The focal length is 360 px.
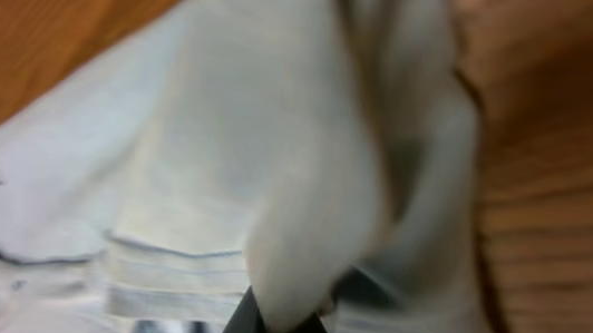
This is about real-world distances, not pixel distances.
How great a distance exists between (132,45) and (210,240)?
0.09m

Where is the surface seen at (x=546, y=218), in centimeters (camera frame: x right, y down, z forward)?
(7.0, 1.5, 10.4)

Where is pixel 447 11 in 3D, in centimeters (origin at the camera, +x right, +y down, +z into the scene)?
(4.1, -4.2, 10.1)

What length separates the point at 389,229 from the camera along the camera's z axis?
12.4 centimetres

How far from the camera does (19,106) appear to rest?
0.20 m

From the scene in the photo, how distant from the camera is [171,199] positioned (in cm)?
16.1

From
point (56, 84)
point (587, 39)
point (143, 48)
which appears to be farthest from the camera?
point (56, 84)

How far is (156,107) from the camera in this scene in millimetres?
153

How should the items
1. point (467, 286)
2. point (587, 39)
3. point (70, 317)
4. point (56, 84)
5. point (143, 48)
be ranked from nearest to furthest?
point (587, 39) < point (467, 286) < point (143, 48) < point (56, 84) < point (70, 317)

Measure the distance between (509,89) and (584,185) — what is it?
0.03 meters

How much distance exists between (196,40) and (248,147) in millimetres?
45

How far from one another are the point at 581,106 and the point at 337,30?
0.220 ft

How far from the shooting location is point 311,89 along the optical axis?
4.85 inches

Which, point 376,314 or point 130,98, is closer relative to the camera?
point 376,314

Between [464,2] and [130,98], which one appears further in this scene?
[130,98]

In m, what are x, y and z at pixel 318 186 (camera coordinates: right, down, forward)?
(0.007, 0.007, 0.129)

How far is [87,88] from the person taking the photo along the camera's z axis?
0.17 metres

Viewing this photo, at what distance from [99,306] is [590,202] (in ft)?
0.76

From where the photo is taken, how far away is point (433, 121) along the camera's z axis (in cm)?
11.2

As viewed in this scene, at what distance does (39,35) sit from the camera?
0.17 meters

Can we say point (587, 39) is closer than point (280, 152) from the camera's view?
Yes

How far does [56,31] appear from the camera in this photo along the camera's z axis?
6.48 inches

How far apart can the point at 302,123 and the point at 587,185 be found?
3.23 inches
